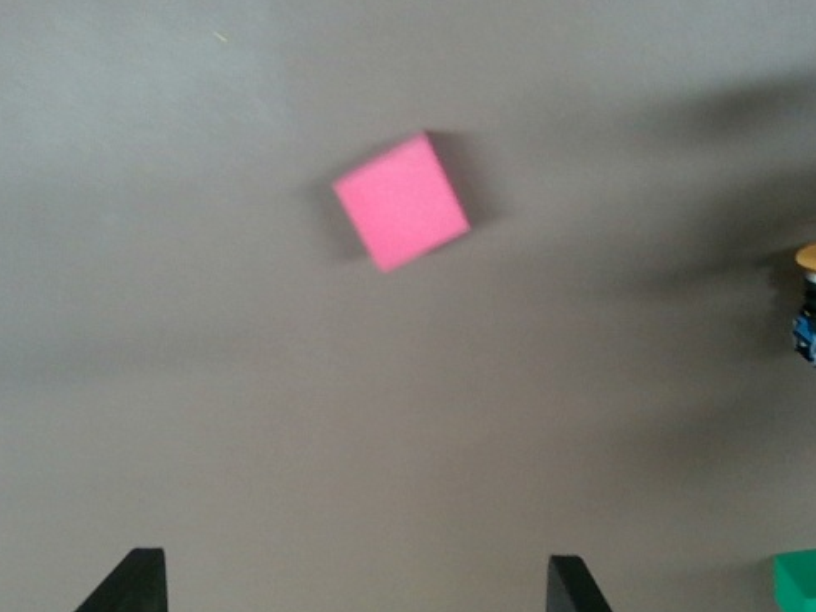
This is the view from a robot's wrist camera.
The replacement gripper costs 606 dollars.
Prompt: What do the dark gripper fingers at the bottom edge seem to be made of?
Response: Black plastic or coated metal

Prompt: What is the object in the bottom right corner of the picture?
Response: A green block, partly in view

Prompt: How far is it from the fingertips to the red cube seen at x=400, y=203, in millimetres? No need to be exact.
Response: 259 millimetres

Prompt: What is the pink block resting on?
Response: A plain grey surface

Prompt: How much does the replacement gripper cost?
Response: 606 dollars

